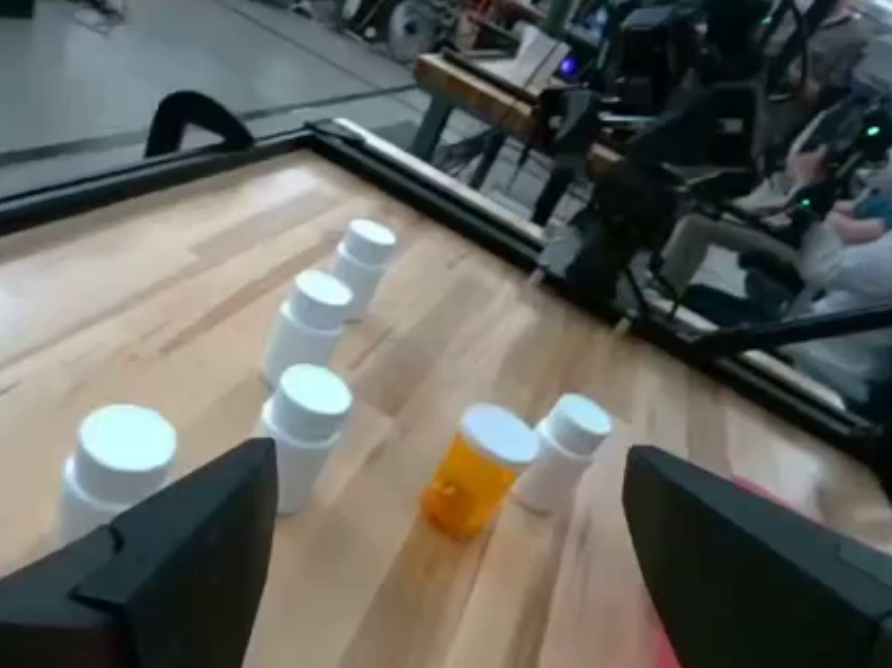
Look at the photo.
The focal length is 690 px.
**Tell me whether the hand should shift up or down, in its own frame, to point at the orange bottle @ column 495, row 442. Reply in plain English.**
Shift down.

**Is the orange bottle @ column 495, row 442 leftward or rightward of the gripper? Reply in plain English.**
Looks like right.

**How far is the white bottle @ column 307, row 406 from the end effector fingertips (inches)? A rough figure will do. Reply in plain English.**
8 inches away.

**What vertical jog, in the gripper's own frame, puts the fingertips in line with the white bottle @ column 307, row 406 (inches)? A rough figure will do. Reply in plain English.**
It's 3 inches down.

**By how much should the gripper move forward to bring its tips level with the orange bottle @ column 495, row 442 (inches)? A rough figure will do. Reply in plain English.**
Around 9 inches to go.

